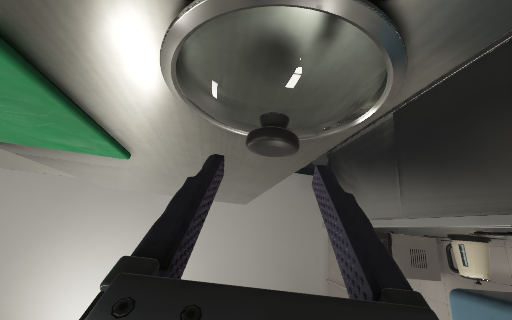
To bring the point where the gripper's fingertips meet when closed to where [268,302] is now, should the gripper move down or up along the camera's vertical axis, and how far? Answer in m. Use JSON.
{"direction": "down", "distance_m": 0.027}

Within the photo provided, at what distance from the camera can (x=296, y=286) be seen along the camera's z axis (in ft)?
9.877

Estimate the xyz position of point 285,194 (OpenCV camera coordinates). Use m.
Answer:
(0.429, 0.501, 3.331)

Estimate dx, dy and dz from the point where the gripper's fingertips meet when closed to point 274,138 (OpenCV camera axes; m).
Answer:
(0.003, -0.022, -0.013)

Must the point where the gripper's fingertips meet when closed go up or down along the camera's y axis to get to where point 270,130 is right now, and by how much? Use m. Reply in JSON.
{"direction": "up", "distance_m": 0.028}

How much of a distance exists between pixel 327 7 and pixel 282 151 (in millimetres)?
91

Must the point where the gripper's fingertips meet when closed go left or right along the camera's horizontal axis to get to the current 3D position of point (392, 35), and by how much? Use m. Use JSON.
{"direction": "right", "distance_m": 0.063}

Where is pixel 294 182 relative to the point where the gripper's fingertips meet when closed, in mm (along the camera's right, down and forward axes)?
(563, 327, 3240)

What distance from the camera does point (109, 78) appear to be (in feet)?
0.670

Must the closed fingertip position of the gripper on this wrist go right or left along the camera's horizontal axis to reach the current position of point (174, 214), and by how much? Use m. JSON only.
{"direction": "left", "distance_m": 0.044}

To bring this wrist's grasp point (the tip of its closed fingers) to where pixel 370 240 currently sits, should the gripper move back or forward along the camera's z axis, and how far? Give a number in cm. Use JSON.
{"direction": "back", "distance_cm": 7.4}

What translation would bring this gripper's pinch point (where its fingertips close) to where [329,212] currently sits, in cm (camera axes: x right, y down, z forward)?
(3.0, 2.1, -4.6)

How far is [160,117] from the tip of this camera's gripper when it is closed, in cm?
16.9

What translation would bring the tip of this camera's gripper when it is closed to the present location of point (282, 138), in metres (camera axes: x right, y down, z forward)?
(0.009, -0.022, -0.012)

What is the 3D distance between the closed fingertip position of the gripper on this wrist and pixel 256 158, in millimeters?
217

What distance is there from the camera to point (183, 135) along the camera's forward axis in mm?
318

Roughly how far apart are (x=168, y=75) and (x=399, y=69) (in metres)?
0.157

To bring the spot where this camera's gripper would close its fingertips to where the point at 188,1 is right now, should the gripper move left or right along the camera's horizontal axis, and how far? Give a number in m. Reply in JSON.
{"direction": "left", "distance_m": 0.046}

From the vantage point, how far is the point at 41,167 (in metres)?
0.842
